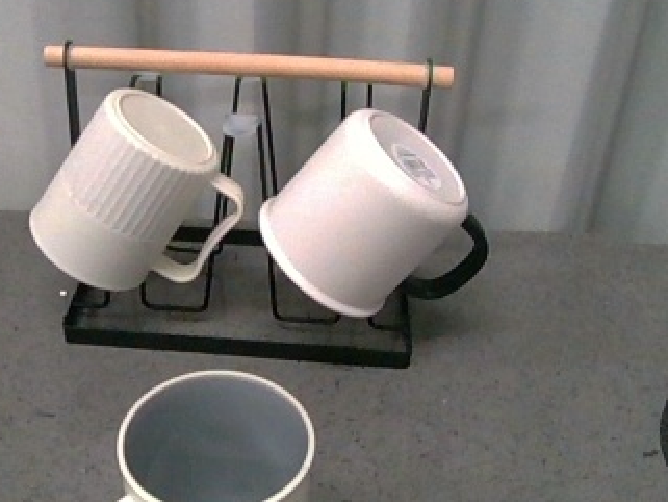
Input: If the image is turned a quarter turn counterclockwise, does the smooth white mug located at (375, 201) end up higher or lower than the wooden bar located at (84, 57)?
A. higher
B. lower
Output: A
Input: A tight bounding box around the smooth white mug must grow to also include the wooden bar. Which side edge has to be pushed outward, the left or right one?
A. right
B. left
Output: B
